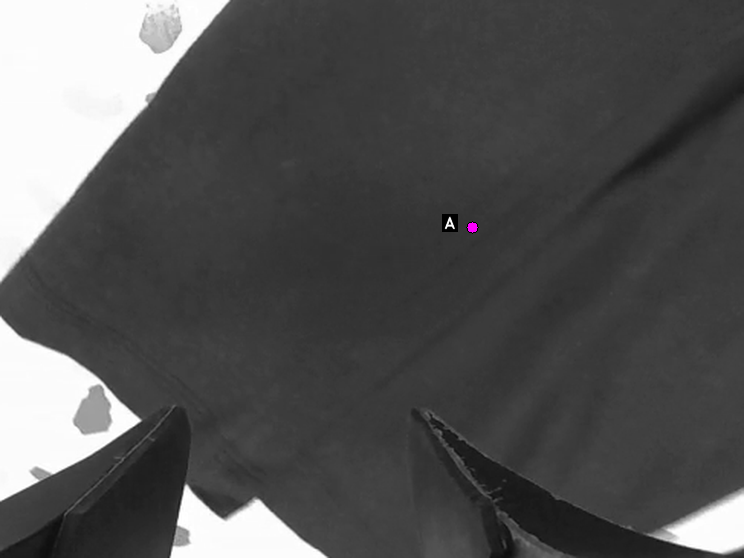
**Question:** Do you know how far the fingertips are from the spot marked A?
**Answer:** 8 cm

